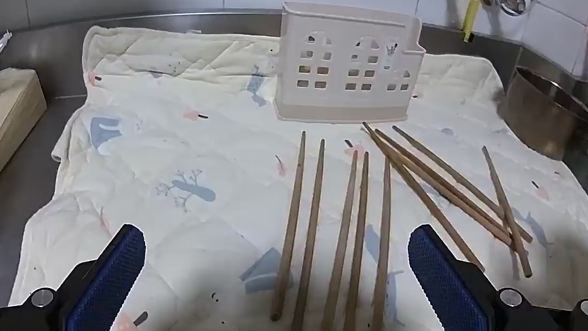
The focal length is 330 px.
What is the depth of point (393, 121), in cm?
44.5
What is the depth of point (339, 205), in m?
0.305
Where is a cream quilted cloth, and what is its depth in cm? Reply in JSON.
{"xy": [178, 133], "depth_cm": 38.0}
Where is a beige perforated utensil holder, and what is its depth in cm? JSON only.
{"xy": [348, 64], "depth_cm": 38.4}
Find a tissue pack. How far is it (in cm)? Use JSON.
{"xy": [3, 116], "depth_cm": 30.7}
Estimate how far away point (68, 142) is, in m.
0.314
